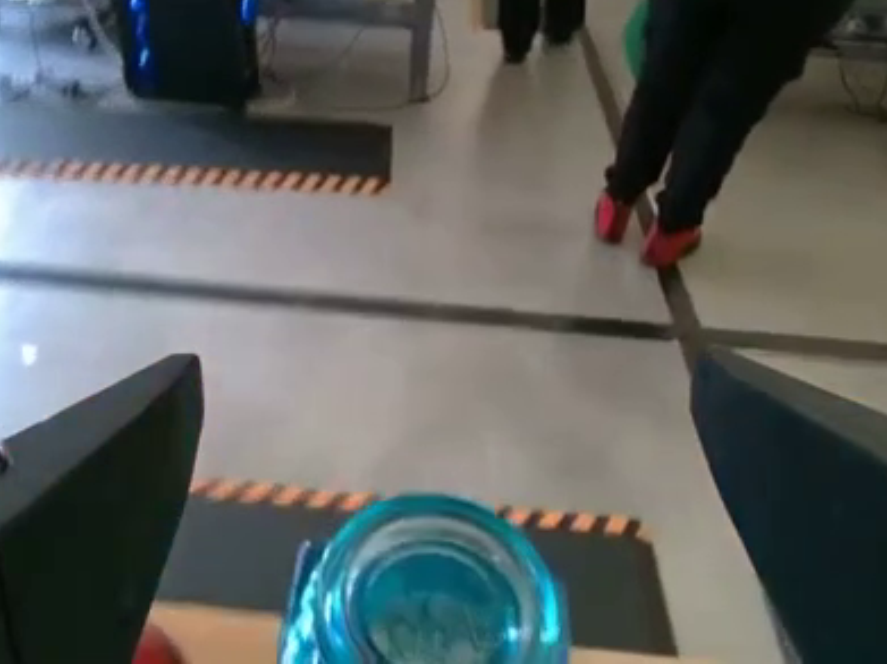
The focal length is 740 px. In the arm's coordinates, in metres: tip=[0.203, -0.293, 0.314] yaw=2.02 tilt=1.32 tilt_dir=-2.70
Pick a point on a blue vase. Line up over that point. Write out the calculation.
Blue vase: at (425, 588)
Spot straight below the gripper: (434, 573)
Gap right in the image ≈ -0.001 m
Gap up in the image ≈ -0.002 m
Image right, in the arm's axes = (cos(yaw), sin(yaw)) = (cos(2.02), sin(2.02)) = (-0.434, 0.901)
Image up, in the arm's axes = (-sin(yaw), cos(yaw)) = (-0.901, -0.434)
Move = gap right × image right + gap up × image up = -0.001 × (-0.434, 0.901) + (-0.002) × (-0.901, -0.434) = (0.002, 0.000) m
New position = tip + move = (0.203, -0.293) + (0.002, 0.000) = (0.205, -0.293) m
Distance to move = √(0.002² + 0.000²) = 0.002 m
Lined up before moving (within 0.02 m)? 0.002 < 0.02, so yes
